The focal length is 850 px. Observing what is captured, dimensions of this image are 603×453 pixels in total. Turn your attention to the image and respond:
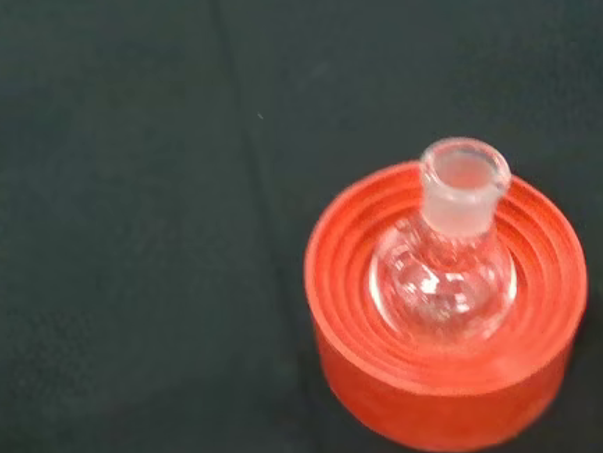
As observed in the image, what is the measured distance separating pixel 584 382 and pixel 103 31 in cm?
30.3

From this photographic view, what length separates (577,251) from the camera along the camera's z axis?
11.42 inches

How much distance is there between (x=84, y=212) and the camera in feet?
1.270

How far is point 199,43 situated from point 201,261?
14.0 cm

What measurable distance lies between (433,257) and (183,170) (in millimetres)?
155

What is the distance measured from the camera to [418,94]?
409 millimetres

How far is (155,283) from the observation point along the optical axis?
0.360 meters

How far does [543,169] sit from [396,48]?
0.103m

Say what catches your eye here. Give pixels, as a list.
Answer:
- small clear glass round-bottom flask [446, 261]
- red ribbed ring stand [446, 344]

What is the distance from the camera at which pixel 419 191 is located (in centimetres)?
31.6

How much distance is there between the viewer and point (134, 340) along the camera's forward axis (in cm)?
34.4

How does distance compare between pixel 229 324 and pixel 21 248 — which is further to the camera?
pixel 21 248

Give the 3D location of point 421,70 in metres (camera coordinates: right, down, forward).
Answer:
(0.059, -0.077, 0.418)

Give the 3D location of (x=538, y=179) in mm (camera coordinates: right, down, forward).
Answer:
(102, -21, 371)

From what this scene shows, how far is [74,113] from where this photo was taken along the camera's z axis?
1.396 ft

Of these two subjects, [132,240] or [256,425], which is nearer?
[256,425]

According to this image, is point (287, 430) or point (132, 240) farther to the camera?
point (132, 240)

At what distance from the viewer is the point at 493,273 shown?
0.290 metres
